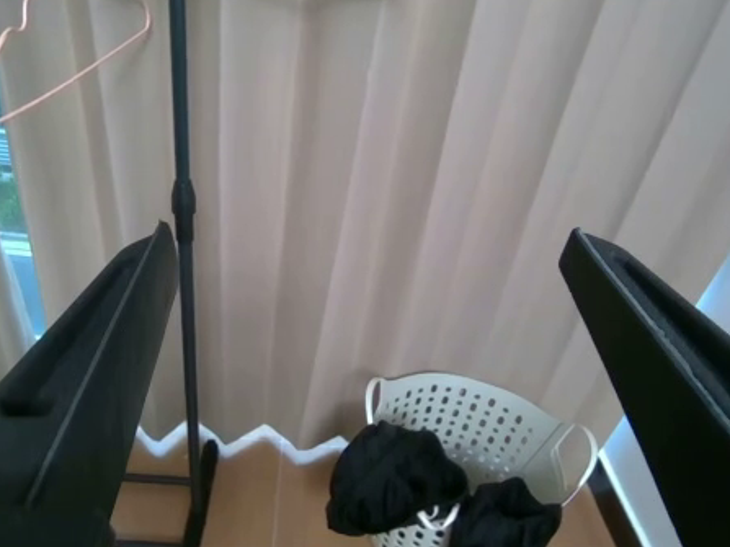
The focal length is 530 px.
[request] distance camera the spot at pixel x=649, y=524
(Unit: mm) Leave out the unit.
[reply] 1255
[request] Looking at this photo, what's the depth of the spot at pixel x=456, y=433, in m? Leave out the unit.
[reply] 1.350
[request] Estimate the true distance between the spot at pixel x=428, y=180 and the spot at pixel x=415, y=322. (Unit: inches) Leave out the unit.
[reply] 13.1
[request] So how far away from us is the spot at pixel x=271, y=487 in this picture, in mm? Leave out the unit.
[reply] 1305
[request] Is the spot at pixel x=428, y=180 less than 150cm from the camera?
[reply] Yep
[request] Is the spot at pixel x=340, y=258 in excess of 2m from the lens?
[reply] Nope
